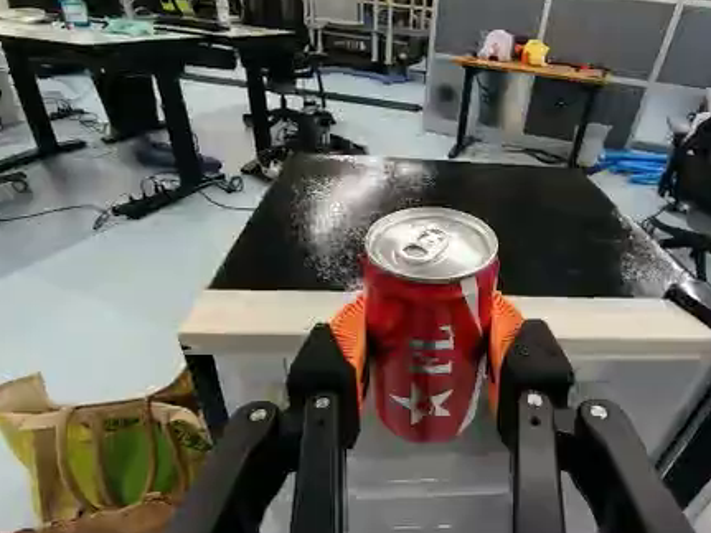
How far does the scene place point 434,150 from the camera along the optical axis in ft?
9.875

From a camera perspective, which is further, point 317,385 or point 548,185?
point 548,185

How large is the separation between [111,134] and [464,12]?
9.098 feet

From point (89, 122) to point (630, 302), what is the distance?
3.968 metres

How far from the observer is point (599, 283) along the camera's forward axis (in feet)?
1.142

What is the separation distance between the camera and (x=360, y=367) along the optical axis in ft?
0.527

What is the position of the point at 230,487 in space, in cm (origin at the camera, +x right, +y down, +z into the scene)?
(-3.1, 5.6, 11.2)

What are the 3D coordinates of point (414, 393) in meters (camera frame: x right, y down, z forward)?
(0.028, 0.058, 0.182)

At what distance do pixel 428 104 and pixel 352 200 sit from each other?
3205 millimetres

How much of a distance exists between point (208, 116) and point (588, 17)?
3153 mm

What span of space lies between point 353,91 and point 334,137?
2.195 m

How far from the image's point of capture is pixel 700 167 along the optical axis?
1.469 meters

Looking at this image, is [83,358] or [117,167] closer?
[83,358]

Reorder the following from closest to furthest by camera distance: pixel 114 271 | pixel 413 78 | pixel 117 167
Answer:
pixel 114 271, pixel 117 167, pixel 413 78

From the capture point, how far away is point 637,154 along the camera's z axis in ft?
8.679

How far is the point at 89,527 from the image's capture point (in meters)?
0.680

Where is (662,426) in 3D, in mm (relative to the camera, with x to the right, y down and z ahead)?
(299, 159, 349)

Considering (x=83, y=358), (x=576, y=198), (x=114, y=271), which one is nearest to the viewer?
(x=576, y=198)

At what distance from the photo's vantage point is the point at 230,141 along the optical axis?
308.8 cm

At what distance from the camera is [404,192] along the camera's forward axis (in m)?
0.519

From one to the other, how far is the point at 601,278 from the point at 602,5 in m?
3.093

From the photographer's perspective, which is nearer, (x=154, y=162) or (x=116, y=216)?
(x=116, y=216)

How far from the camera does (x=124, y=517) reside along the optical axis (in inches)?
26.92
